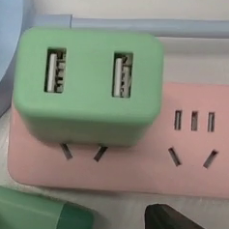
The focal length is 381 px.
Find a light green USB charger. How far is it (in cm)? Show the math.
Pixel: (88, 89)
Endpoints: (14, 82), (162, 92)
Size in pixels = √((162 - 14)² + (92 - 82)²) = 148 px
Actual size ≈ 4.0 cm
Distance = focal length · actual size / size in pixels = 381 · 4.0 / 148 = 10.3 cm
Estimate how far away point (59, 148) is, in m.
0.15
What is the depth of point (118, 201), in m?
0.17
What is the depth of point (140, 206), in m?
0.17
